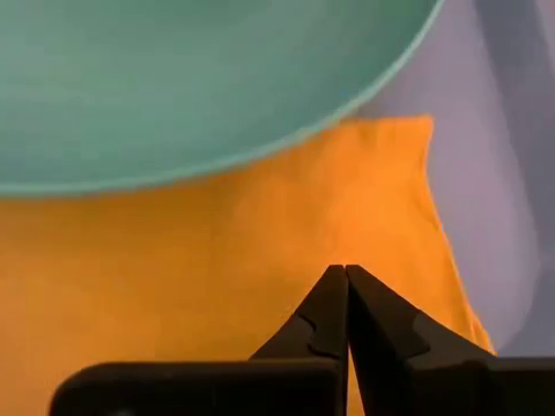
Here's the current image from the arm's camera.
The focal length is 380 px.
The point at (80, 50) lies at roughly 10 cm from the camera.
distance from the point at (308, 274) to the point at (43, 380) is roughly 7 cm
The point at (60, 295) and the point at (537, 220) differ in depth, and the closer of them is the point at (60, 295).
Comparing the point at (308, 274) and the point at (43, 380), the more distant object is the point at (308, 274).
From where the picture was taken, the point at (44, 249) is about 10 cm away.
